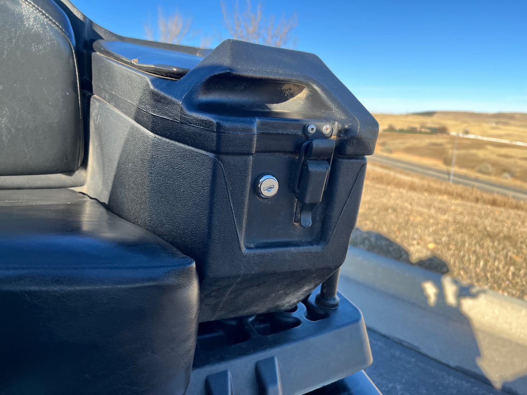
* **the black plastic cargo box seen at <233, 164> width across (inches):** 9.8
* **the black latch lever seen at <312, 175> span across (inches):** 1.3
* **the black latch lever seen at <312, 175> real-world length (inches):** 3.6
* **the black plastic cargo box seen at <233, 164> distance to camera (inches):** 22.9
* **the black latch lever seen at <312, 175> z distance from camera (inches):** 23.9
